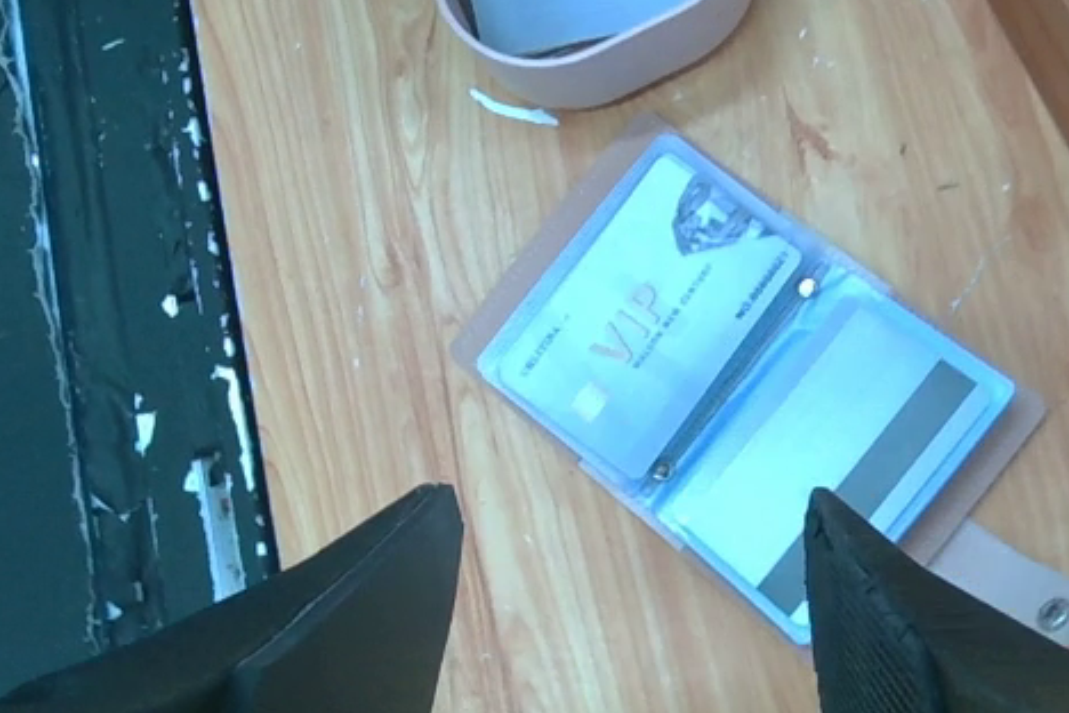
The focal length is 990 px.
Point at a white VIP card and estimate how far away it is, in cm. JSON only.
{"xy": [611, 355], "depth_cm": 30.0}
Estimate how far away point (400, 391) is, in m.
0.328
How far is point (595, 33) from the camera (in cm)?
31.8
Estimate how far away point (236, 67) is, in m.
0.354
